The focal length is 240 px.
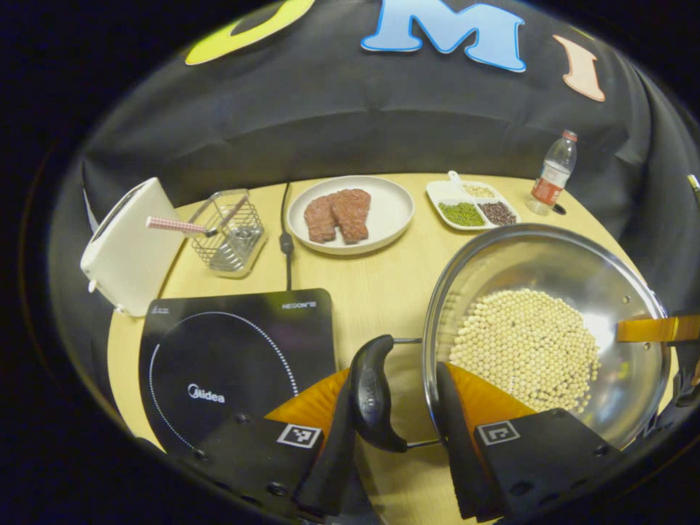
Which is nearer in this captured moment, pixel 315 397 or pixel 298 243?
pixel 315 397

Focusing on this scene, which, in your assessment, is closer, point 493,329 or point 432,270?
point 493,329

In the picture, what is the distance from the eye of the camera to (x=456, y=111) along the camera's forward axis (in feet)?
1.115

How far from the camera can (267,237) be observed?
14.72 inches

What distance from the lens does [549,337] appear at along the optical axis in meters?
0.158

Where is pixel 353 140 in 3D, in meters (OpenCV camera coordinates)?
(-0.006, -0.289, 0.427)

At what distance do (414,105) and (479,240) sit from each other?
38.4cm

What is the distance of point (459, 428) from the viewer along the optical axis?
63mm

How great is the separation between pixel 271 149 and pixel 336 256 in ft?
1.061

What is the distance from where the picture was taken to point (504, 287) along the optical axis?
0.648ft

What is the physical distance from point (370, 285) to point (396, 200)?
202mm

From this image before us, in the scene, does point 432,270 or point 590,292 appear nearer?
point 590,292

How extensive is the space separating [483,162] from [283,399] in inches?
24.29

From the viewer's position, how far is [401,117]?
38.0 cm

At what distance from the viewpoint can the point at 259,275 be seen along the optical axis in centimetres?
32.6

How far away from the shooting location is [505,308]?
0.189 meters

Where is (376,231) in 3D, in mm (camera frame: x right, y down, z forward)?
(40, -54, 353)
